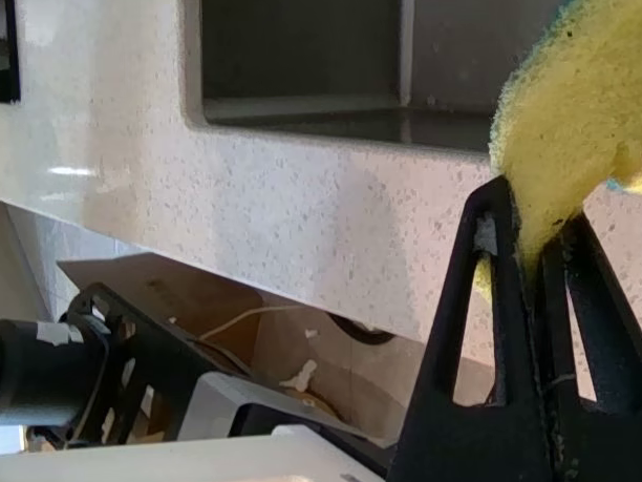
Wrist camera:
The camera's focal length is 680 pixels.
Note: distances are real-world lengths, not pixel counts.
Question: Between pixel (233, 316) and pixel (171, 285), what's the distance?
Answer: ~0.164 metres.

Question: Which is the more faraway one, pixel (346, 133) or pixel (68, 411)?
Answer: Pixel (68, 411).

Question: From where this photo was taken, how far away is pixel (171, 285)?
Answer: ~1.585 metres.

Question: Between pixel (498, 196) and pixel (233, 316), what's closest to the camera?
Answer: Pixel (498, 196).

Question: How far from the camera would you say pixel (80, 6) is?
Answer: ~0.603 metres.

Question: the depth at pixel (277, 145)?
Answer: ~0.437 metres.

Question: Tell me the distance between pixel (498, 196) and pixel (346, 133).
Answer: ~0.328 metres.

